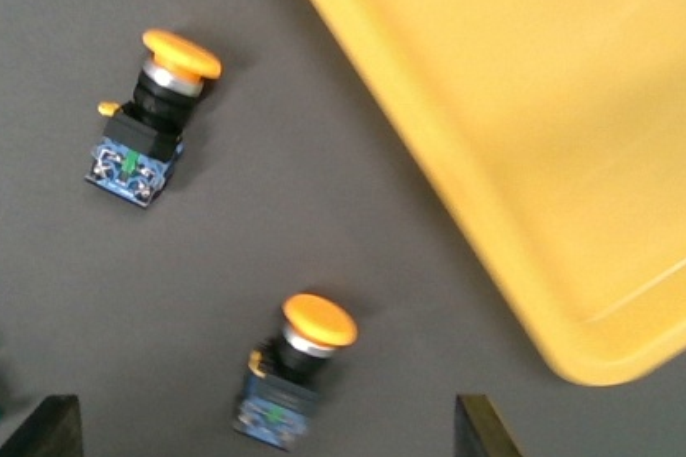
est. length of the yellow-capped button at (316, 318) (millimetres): 41
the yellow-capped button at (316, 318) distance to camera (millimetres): 329
